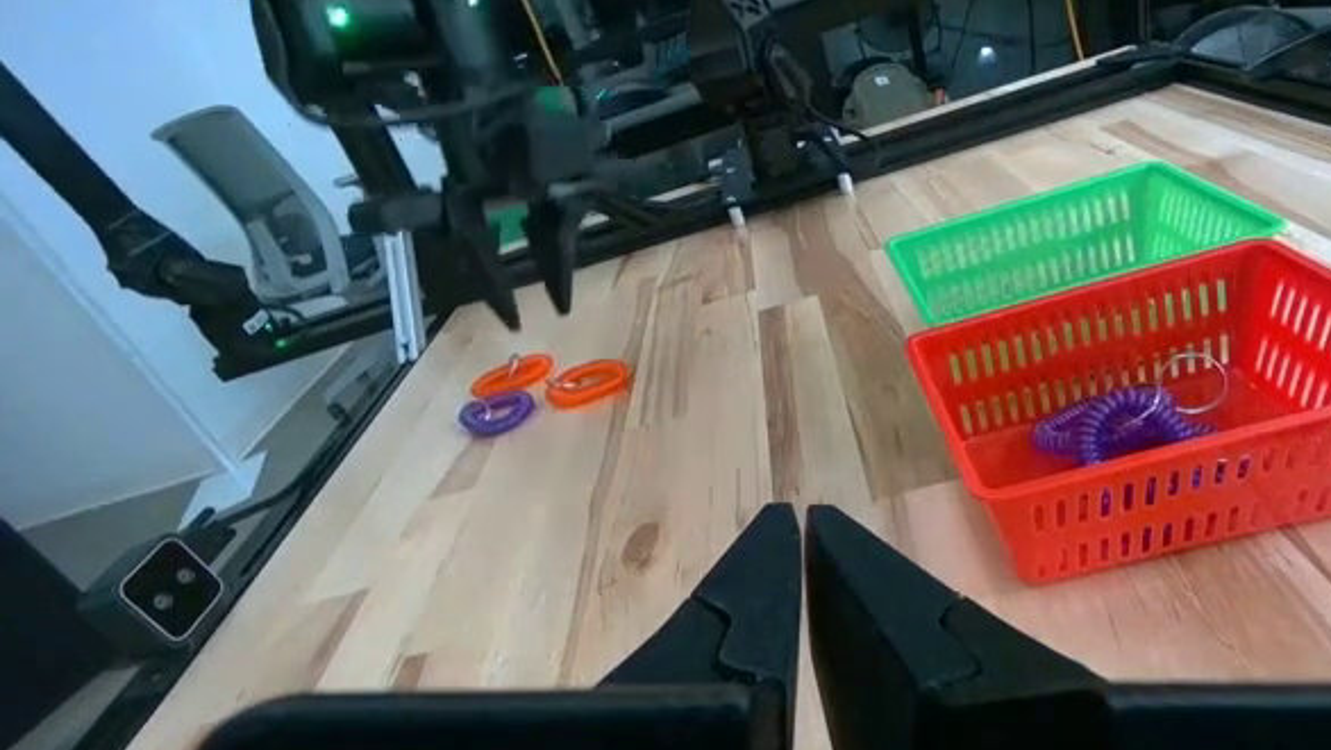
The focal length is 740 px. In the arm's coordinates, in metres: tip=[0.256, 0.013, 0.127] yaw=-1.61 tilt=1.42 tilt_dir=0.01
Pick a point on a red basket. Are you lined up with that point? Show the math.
Red basket: at (1329, 419)
Going straight down, the gripper lands: below the image
Gap right in the image ≈ 0.148 m
Gap up in the image ≈ 0.104 m
Image right, in the arm's axes = (cos(yaw), sin(yaw)) = (cos(-1.61), sin(-1.61)) = (-0.039, -0.999)
Image up, in the arm's axes = (-sin(yaw), cos(yaw)) = (0.999, -0.039)
Move = gap right × image right + gap up × image up = 0.148 × (-0.039, -0.999) + 0.104 × (0.999, -0.039) = (0.098, -0.152) m
New position = tip + move = (0.256, 0.013) + (0.098, -0.152) = (0.354, -0.139) m
Length of the move = √(0.098² + (-0.152)²) = 0.181 m
Lined up (within 0.02 m)? 0.181 ≥ 0.02, so no
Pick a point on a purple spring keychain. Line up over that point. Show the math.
Purple spring keychain: at (1123, 423)
Going straight down, the gripper lands: below the image
Gap right in the image ≈ 0.109 m
Gap up in the image ≈ 0.156 m
Image right, in the arm's axes = (cos(yaw), sin(yaw)) = (cos(-1.61), sin(-1.61)) = (-0.039, -0.999)
Image up, in the arm's axes = (-sin(yaw), cos(yaw)) = (0.999, -0.039)
Move = gap right × image right + gap up × image up = 0.109 × (-0.039, -0.999) + 0.156 × (0.999, -0.039) = (0.152, -0.115) m
New position = tip + move = (0.256, 0.013) + (0.152, -0.115) = (0.408, -0.102) m
Length of the move = √(0.152² + (-0.115)²) = 0.191 m
Lined up before moving (within 0.02 m)? 0.191 ≥ 0.02, so no
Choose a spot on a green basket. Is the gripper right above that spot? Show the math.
Green basket: at (1143, 214)
Going straight down, the gripper lands: below the image
Gap right in the image ≈ 0.189 m
Gap up in the image ≈ 0.309 m
Image right, in the arm's axes = (cos(yaw), sin(yaw)) = (cos(-1.61), sin(-1.61)) = (-0.039, -0.999)
Image up, in the arm's axes = (-sin(yaw), cos(yaw)) = (0.999, -0.039)
Move = gap right × image right + gap up × image up = 0.189 × (-0.039, -0.999) + 0.309 × (0.999, -0.039) = (0.301, -0.201) m
New position = tip + move = (0.256, 0.013) + (0.301, -0.201) = (0.557, -0.188) m
Length of the move = √(0.301² + (-0.201)²) = 0.362 m
Lined up (within 0.02 m)? 0.362 ≥ 0.02, so no
